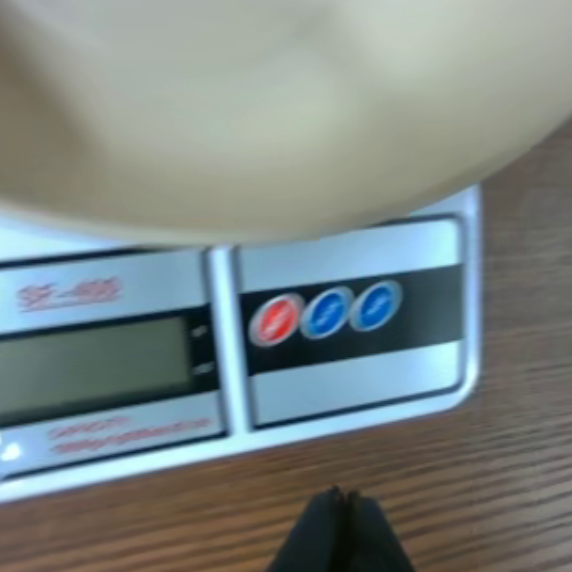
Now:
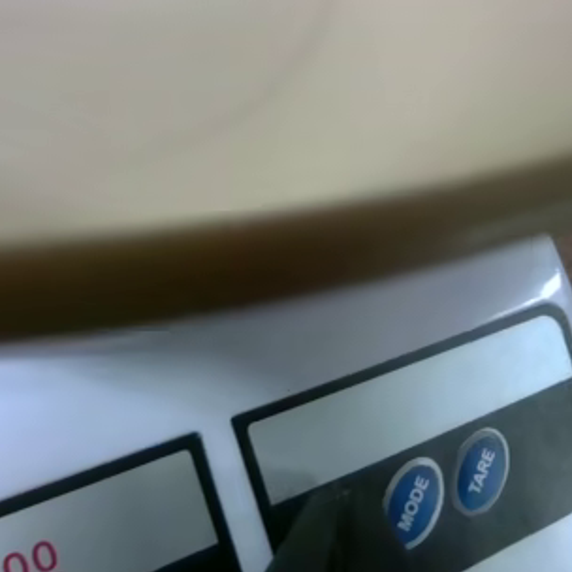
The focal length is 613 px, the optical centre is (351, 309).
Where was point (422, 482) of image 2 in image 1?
[335, 303]
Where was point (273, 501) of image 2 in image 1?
[245, 290]
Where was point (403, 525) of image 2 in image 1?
[317, 324]
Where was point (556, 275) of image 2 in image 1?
[470, 197]
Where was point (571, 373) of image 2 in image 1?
[457, 261]
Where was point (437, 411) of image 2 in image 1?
[357, 263]
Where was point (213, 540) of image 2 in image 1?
[205, 302]
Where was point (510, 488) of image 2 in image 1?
[394, 321]
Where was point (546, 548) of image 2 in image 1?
[404, 361]
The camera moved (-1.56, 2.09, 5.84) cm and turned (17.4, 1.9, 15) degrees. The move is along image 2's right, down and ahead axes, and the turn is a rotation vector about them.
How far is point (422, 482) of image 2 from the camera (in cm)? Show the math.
In image 1: (335, 303)
Lens distortion: small
Corrected for the turn = (335, 303) rotated by (-17.4, -1.9, -15) degrees = (338, 500)
Parallax in x = 338 - 422 = -84 px
Pixels from centre = 338 - 351 = -13 px
Depth = (focal length * move right - pixels from centre * move ahead) / parallax = (613 * (-1.56) - (-13) * 5.84) / (-84) = (-956.28 - (-75.92)) / (-84) = -880.36 / (-84) = 10.5 cm
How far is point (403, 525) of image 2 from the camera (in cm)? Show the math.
In image 1: (317, 324)
Lens distortion: small
Corrected for the turn = (317, 324) rotated by (-17.4, -1.9, -15) degrees = (325, 528)
Parallax in x = 325 - 403 = -78 px
Pixels from centre = 325 - 351 = -26 px
Depth = (focal length * move right - pixels from centre * move ahead) / parallax = (613 * (-1.56) - (-26) * 5.84) / (-78) = (-956.28 - (-151.84)) / (-78) = -804.44 / (-78) = 10.3 cm
